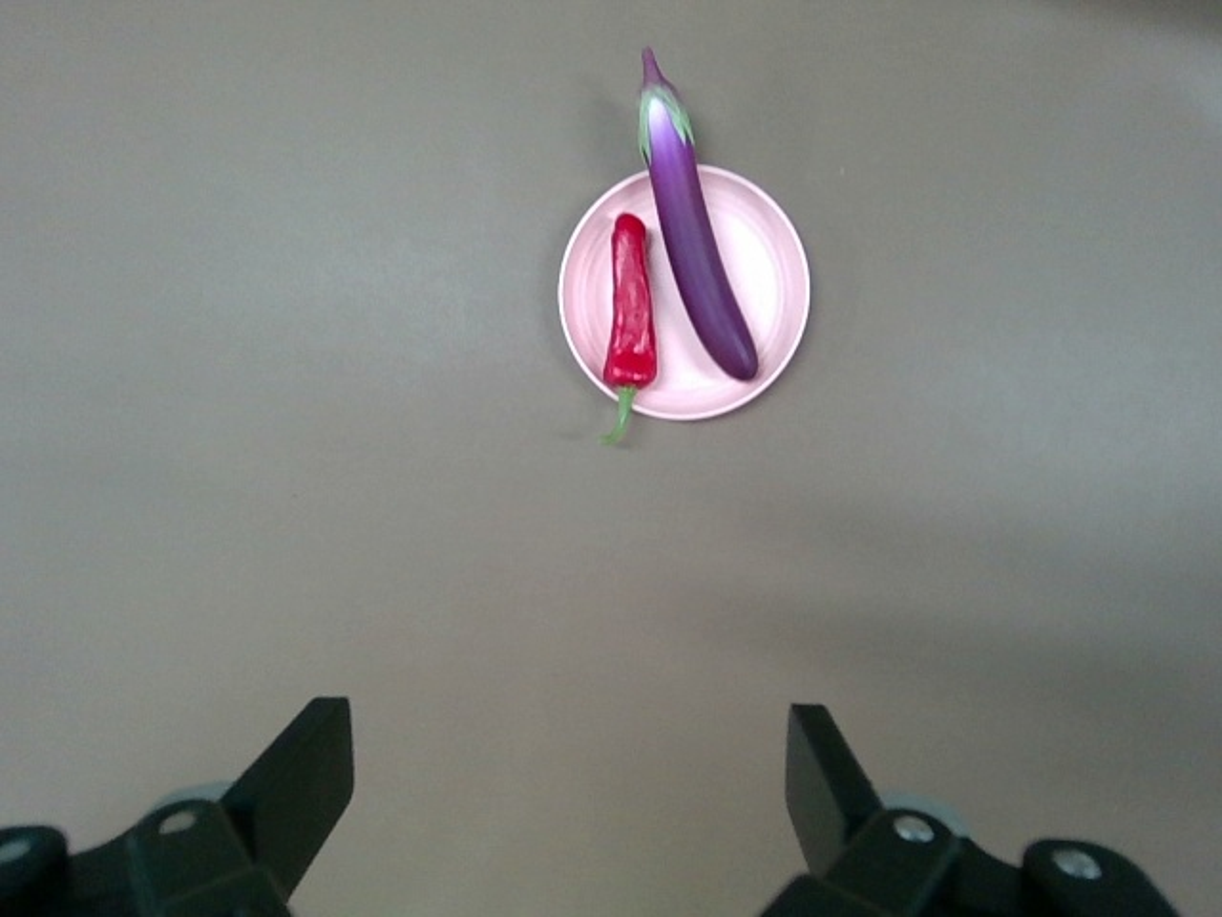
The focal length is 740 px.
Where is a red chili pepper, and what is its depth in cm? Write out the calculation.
Location: (631, 367)
Endpoints: (630, 214), (630, 411)
Size in the image = 411 - 214 = 197 px
Real size ≈ 15.3 cm
Distance from the camera = focal length * real size / size in the image = 740 * 15.3 / 197 = 57.5 cm
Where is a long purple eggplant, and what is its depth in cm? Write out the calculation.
Location: (669, 148)
Endpoints: (643, 65), (733, 377)
Size in the image = sqrt((733 - 643)^2 + (377 - 65)^2) = 325 px
Real size ≈ 23.9 cm
Distance from the camera = focal length * real size / size in the image = 740 * 23.9 / 325 = 54.4 cm
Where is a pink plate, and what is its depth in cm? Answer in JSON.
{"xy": [757, 237], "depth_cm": 58.5}
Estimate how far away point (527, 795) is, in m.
0.660
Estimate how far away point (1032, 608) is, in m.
0.616
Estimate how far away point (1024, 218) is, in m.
0.587
